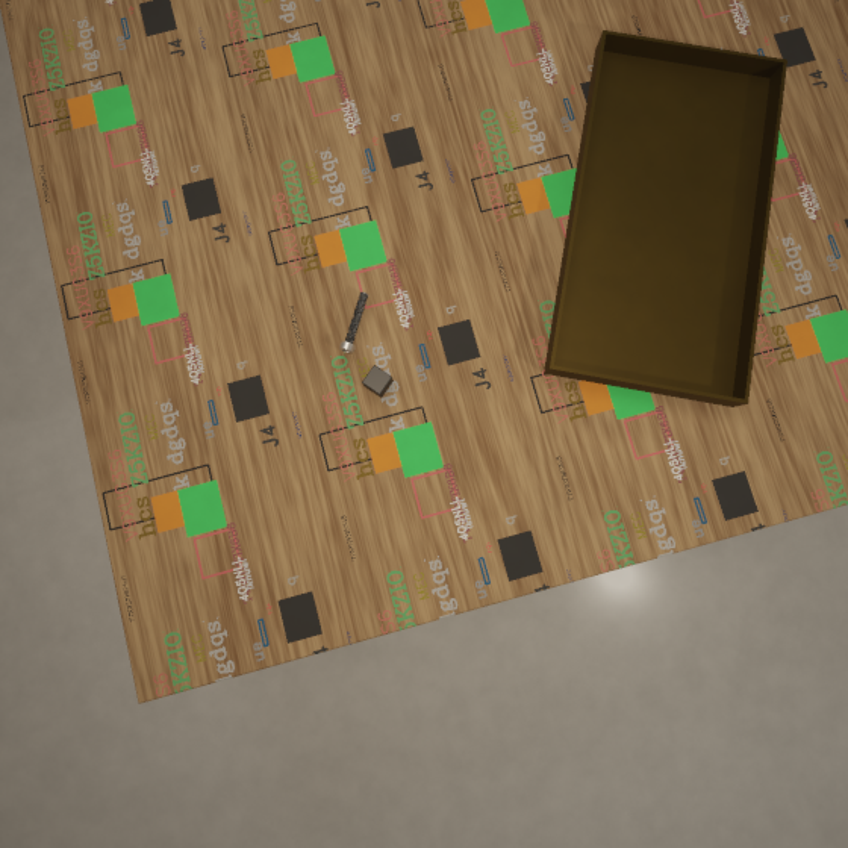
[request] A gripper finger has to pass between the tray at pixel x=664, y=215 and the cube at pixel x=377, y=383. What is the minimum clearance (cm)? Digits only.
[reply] 16.0
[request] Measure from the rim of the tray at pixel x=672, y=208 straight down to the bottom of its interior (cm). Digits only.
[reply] 2.1
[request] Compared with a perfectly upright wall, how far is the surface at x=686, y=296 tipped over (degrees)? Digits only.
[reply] 90
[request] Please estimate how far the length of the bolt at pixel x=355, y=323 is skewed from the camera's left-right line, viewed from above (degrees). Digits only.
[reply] 73
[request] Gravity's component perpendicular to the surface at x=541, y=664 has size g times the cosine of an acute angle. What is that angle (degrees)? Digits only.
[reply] 0
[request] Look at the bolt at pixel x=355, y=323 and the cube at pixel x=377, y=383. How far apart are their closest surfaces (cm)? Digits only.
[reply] 2.9
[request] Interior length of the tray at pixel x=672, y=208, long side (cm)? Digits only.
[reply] 37.7
